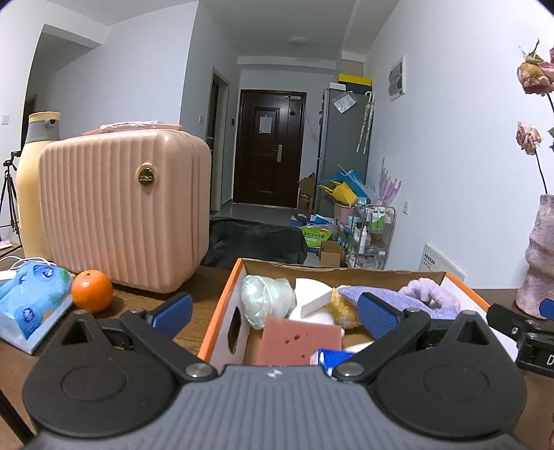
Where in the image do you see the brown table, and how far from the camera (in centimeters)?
[138, 301], 33.0 centimeters

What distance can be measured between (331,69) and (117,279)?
4509 mm

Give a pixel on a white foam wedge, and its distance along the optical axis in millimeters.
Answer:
[311,294], 266 millimeters

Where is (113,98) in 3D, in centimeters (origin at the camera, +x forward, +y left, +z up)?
(223.5, 184.5, 151.6)

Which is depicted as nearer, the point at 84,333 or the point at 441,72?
the point at 84,333

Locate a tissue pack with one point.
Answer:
[31,301]

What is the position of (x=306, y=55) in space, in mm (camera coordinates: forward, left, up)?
(3513, -503, 2881)

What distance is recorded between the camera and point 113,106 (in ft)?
7.428

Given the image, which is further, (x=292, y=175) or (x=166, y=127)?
(x=292, y=175)

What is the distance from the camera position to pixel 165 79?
216.6 centimetres

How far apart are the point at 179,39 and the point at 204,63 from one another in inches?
20.21

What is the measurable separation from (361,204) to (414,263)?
0.842m

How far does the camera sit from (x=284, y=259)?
3.701 feet

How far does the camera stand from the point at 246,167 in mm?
4585

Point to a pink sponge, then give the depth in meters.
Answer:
[301,341], 0.205 meters

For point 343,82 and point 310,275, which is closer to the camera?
point 310,275

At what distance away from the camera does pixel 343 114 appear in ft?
8.449

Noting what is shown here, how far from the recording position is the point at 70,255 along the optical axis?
12.99 inches

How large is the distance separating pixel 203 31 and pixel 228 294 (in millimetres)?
3175

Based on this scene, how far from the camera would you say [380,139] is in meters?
2.258

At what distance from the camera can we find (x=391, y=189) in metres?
1.914

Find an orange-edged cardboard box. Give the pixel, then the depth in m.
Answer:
[221, 304], 0.233 m
